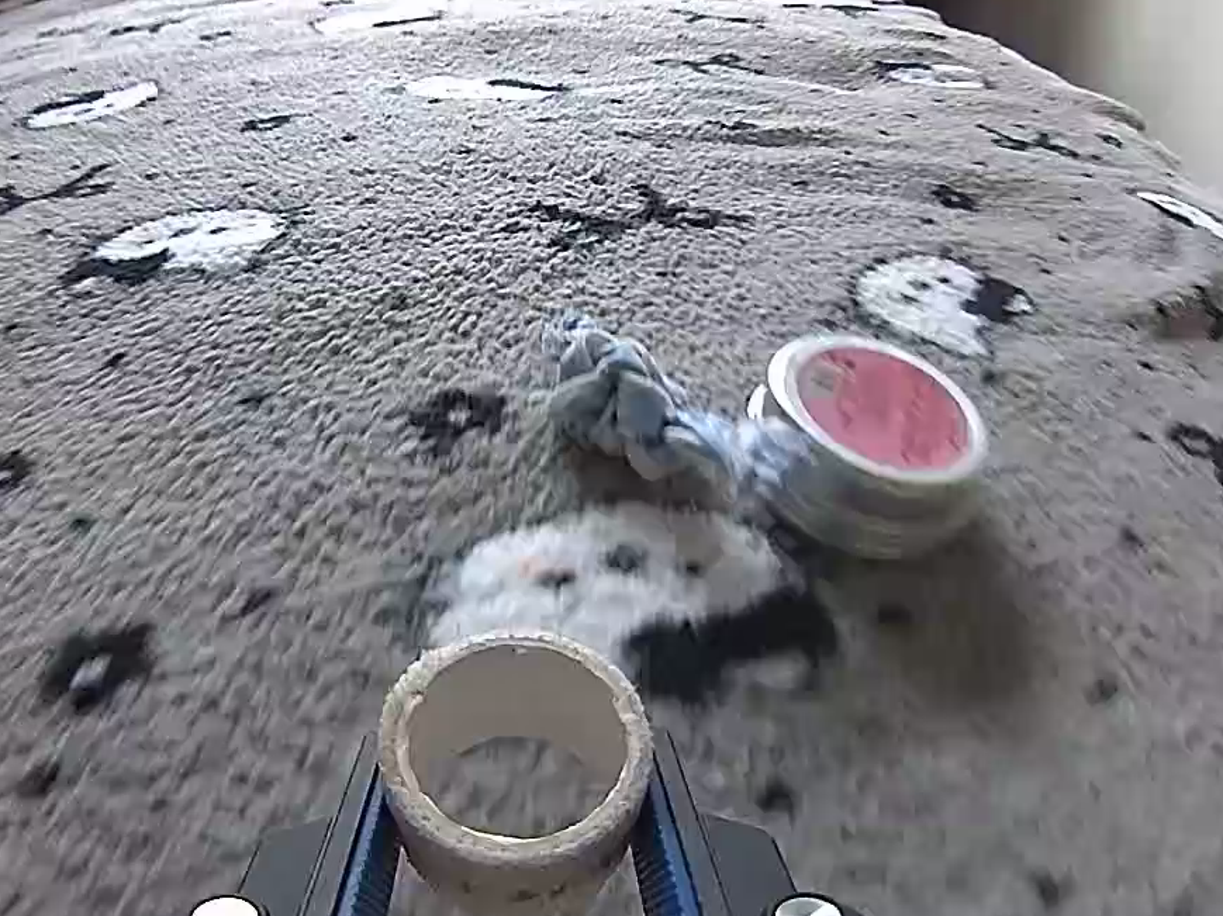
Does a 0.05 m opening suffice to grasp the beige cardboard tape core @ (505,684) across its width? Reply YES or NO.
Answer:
YES
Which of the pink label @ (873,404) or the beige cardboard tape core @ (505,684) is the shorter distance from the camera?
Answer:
The beige cardboard tape core is in front.
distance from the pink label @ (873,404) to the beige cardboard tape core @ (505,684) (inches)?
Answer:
Roughly 6.0 in in a straight line.
